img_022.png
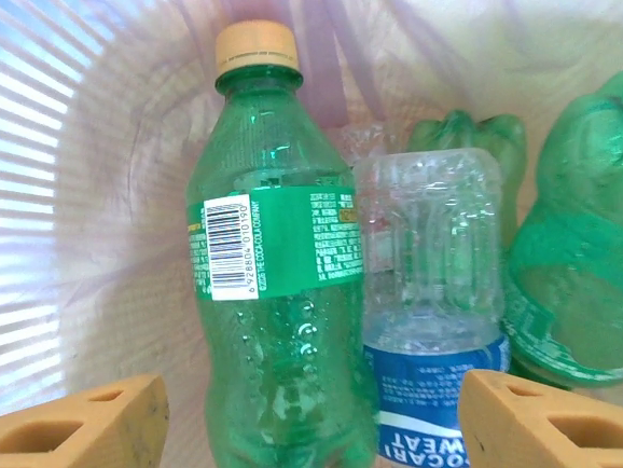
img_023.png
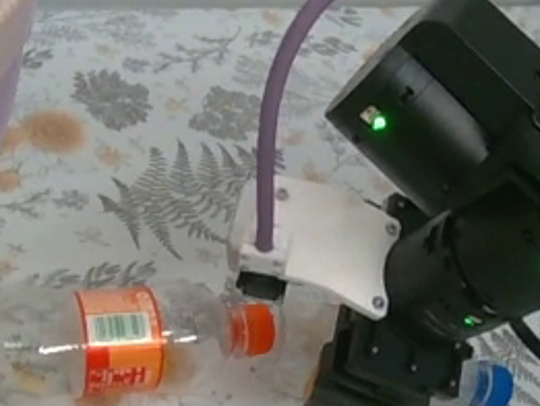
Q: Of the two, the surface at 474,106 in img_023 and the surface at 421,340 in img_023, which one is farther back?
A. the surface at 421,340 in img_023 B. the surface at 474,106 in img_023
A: A
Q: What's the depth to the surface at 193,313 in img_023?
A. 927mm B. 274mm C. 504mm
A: C
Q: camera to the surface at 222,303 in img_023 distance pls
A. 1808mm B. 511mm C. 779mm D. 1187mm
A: B
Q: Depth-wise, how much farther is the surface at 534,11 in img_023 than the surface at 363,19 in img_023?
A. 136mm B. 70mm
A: A
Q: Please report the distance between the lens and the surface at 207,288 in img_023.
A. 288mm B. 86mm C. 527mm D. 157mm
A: C
